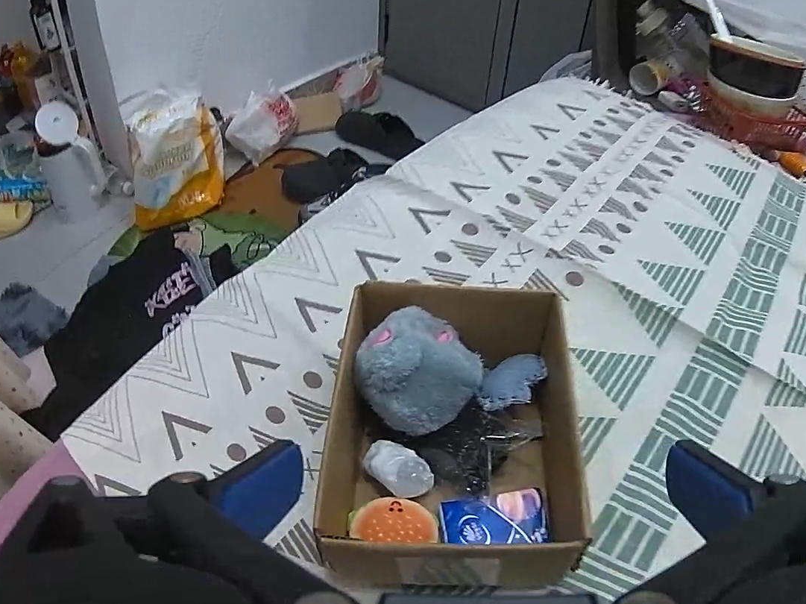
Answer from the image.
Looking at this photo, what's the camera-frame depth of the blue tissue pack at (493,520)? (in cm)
That's 36.7 cm.
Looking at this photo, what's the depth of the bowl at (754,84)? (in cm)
I'd say 73.5 cm.
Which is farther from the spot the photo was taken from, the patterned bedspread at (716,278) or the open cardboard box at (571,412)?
Looks like the patterned bedspread.
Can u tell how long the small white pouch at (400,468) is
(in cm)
5.3 cm, roughly.
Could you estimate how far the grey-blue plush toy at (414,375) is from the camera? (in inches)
That's 14.7 in.
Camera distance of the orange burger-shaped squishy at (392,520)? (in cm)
It's about 35.3 cm away.
